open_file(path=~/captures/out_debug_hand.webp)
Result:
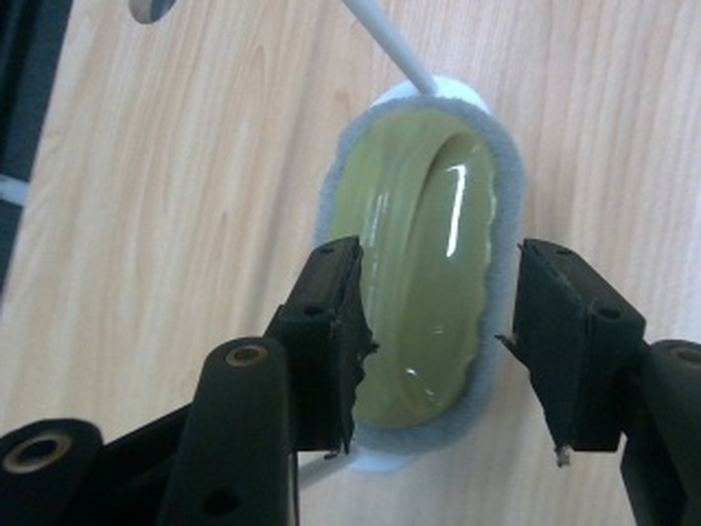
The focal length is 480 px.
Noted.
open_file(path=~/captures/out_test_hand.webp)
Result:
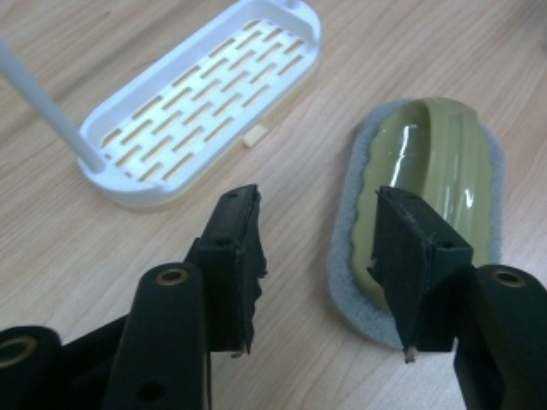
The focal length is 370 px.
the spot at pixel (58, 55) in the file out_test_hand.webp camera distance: 25.6 centimeters
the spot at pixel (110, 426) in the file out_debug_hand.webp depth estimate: 29.6 centimeters
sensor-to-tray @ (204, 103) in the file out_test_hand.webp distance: 22.1 centimeters
